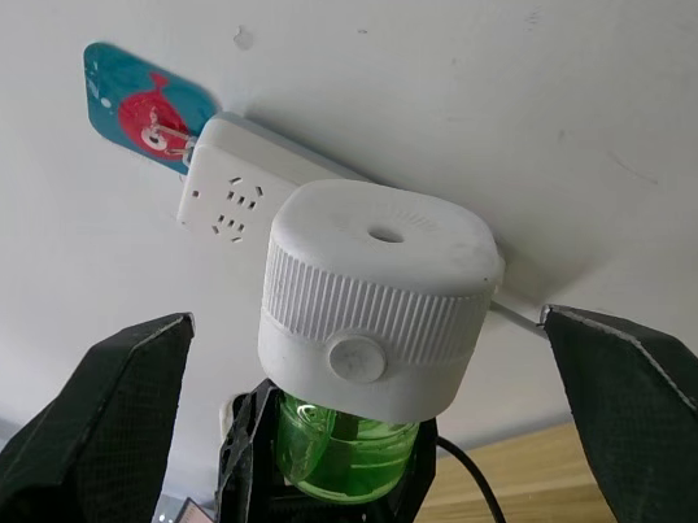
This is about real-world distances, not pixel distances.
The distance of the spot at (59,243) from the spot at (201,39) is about 26.7 cm.
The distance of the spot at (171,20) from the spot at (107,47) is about 4.3 cm.
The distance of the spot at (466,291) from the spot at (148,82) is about 24.6 cm.
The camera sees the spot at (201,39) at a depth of 25.2 cm.
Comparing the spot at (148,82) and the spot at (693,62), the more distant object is the spot at (148,82).
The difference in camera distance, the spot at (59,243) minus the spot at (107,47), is 16.6 cm.
